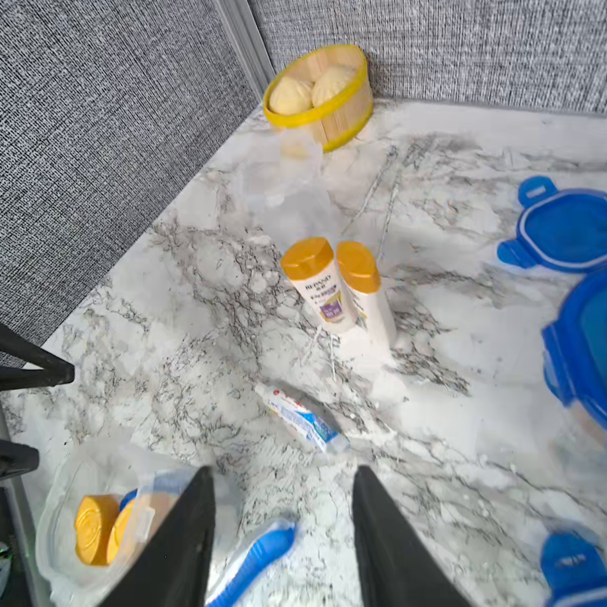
State the lateral offset of the small white toothpaste tube at column 298, row 416 with respect to the gripper tips. Use m. Return JSON. Positive means left. -> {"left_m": -0.011}
What's the distance from the claw tips to the blue lid at column 577, row 228? Use m. Return JSON. -> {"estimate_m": 0.365}
distance from fingertips to the small white bottle at column 355, row 260? Use m. Return JSON. -> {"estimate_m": 0.178}
tcp to the small white toothpaste tube at column 298, row 416 along the approach axis, how far
Use m. Return JSON. -> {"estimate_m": 0.176}
